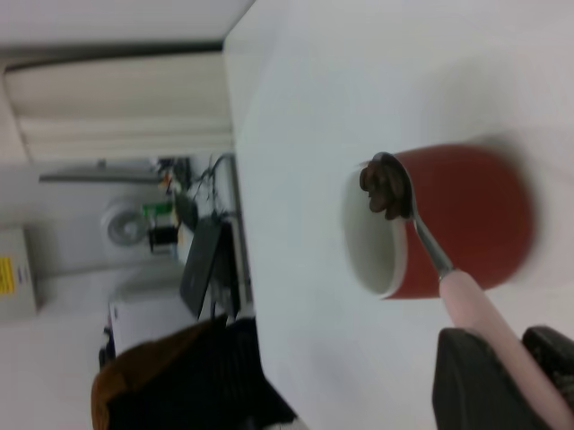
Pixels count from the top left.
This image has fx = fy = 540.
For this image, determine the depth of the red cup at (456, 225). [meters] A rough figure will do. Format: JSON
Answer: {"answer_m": 0.29}
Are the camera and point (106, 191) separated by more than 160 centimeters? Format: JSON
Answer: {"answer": true}
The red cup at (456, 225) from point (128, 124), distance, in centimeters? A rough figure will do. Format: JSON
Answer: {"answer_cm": 72}
